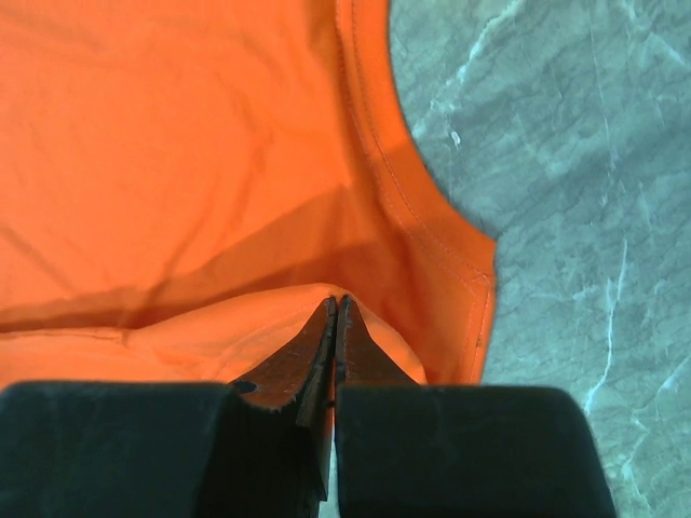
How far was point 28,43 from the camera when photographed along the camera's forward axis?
27.9 centimetres

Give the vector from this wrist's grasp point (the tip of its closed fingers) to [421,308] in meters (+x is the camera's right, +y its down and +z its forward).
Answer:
(0.045, 0.012, 0.102)

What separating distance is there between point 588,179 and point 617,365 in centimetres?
10.4

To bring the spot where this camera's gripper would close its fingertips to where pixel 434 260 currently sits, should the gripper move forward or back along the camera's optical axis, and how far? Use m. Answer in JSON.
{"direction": "forward", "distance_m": 0.091}

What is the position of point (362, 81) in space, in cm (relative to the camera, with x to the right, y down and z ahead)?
(0.4, -9.3, 22.5)

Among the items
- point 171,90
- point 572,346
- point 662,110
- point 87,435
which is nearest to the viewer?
point 87,435

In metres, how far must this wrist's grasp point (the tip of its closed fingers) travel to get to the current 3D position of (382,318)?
0.110

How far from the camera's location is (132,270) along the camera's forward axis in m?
0.308

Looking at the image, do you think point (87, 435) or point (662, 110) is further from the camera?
point (662, 110)

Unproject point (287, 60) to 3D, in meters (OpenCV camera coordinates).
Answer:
(-0.037, -0.109, 0.234)

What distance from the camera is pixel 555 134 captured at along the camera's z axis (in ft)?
0.684

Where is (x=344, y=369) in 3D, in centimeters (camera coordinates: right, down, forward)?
(-0.2, 2.3, 8.6)

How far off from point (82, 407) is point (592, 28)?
237 millimetres

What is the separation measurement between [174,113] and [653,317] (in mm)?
298

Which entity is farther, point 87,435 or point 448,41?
point 448,41

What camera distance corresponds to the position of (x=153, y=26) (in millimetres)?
251

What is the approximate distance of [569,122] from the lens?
0.205 m

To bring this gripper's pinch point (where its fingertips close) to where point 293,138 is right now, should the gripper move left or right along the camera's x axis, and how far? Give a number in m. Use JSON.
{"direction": "left", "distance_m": 0.030}

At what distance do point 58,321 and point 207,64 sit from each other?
0.816ft

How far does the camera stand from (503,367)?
0.818 ft

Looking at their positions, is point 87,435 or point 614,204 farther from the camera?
point 614,204

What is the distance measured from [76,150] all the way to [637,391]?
1.264 ft

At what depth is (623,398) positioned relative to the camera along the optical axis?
23.5cm

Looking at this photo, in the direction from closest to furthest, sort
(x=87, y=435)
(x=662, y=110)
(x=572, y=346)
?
(x=87, y=435)
(x=662, y=110)
(x=572, y=346)

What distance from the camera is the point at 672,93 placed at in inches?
7.51

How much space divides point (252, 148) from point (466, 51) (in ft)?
0.429

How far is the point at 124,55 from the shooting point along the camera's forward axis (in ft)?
0.858
